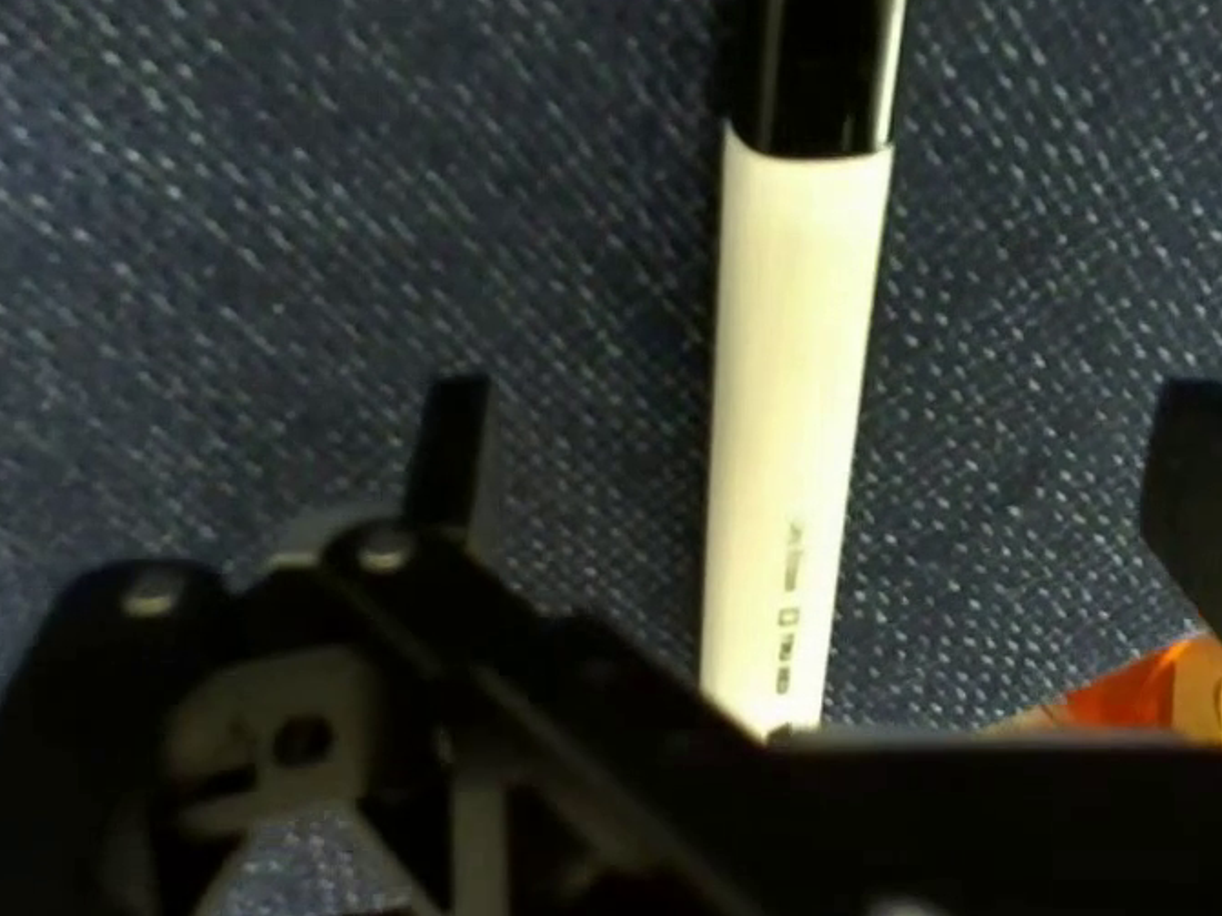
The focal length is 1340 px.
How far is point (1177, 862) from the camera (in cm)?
8.4
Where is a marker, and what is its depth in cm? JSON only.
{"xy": [804, 166], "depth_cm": 14.9}
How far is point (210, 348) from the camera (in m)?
0.17
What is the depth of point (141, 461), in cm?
17.5
